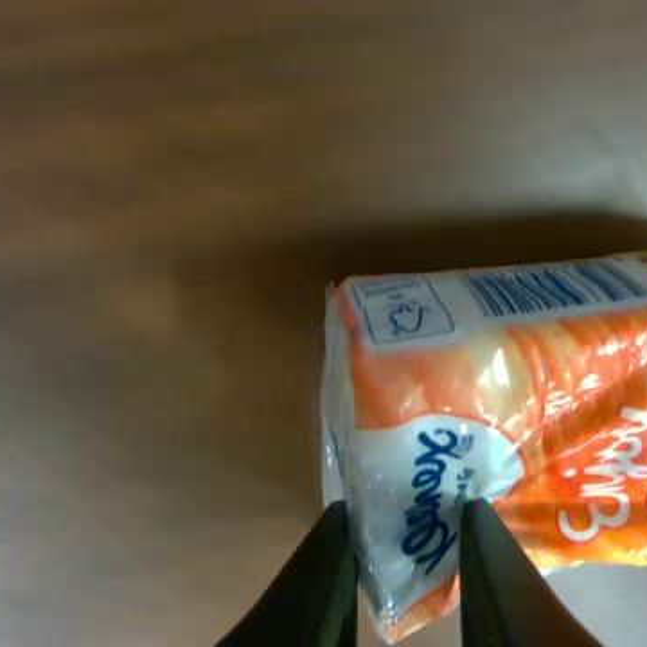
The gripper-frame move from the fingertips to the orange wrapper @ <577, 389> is 2 centimeters right, 3 centimeters up and 0 centimeters back.
